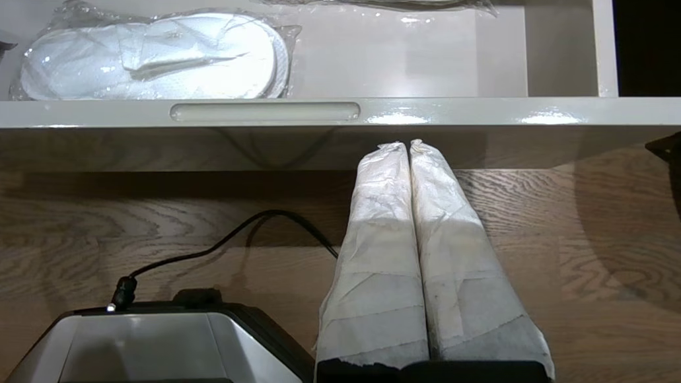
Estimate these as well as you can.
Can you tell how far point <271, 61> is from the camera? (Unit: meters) 0.454m, roughly.
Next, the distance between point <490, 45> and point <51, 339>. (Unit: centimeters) Approximately 69.8cm.
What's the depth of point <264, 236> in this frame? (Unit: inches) Roughly 33.9in from the viewpoint.
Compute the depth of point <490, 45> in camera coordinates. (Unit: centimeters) 46.2cm or so.
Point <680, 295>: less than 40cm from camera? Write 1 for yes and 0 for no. 0
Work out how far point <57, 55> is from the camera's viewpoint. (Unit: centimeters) 46.5cm, roughly.
